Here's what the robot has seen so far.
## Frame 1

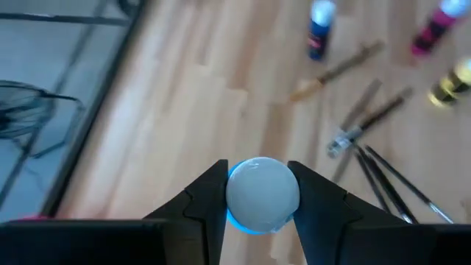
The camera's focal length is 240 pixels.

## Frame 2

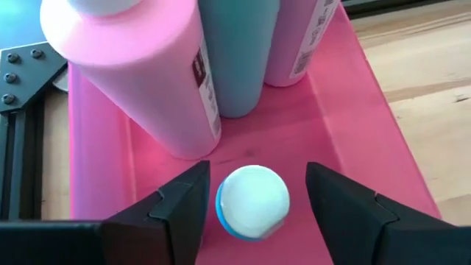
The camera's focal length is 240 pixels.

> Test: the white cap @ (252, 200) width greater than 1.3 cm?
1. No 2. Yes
2
